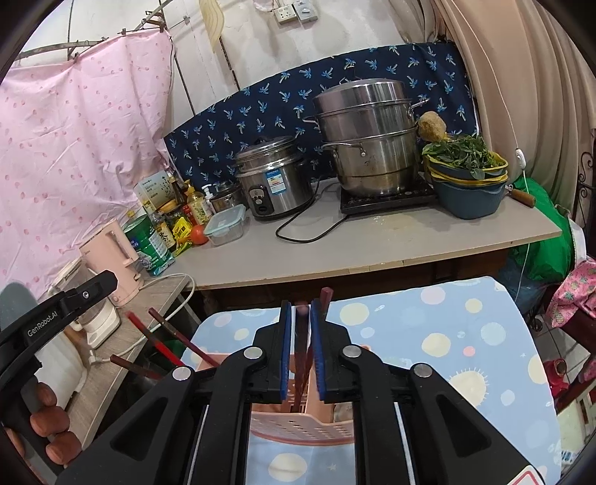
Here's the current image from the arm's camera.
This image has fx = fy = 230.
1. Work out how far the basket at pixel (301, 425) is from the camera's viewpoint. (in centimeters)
The camera is 17.2 centimeters from the basket at pixel (301, 425).
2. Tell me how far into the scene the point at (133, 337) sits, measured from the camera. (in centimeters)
About 42.4 centimeters.
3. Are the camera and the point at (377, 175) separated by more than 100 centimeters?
nope
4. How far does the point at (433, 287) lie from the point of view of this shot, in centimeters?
Its depth is about 38.6 centimeters.
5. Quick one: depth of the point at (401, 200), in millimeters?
Approximately 576 millimeters.
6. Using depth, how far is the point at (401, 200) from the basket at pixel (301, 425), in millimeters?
approx 573 millimeters
